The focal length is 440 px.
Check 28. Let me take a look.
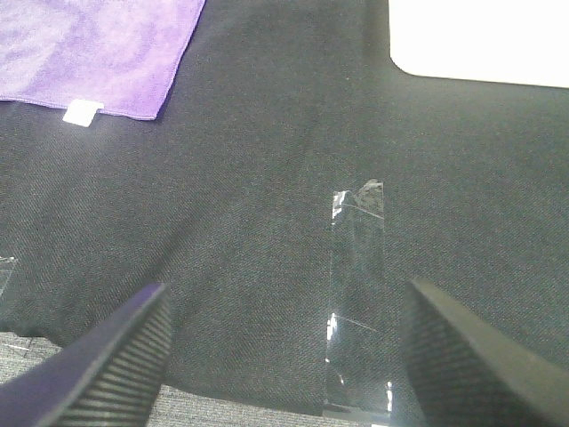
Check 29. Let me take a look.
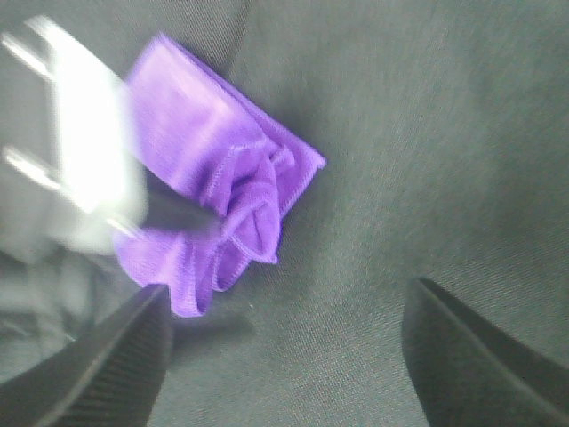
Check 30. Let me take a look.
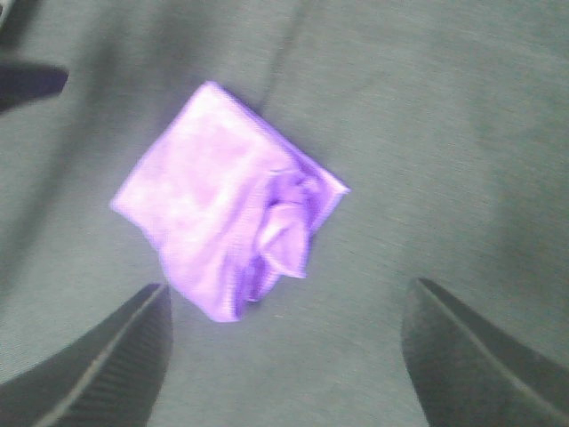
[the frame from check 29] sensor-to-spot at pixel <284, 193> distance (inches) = 12.6
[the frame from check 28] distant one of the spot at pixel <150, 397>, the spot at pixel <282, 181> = spot at pixel <282, 181>
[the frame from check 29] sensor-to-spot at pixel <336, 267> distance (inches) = 12.7
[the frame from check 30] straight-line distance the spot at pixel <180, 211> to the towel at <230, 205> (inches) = 1.8
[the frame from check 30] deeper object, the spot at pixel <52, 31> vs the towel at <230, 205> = spot at pixel <52, 31>
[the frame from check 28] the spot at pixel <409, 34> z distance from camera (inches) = 19.7
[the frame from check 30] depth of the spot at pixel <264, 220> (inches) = 14.0
